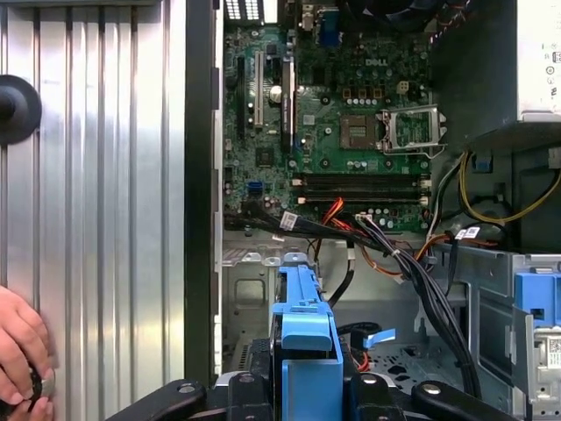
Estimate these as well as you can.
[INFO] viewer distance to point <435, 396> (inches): 4.0
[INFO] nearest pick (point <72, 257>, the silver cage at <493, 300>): silver cage at <493, 300>
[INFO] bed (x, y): not in this picture
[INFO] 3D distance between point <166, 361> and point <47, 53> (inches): 16.0
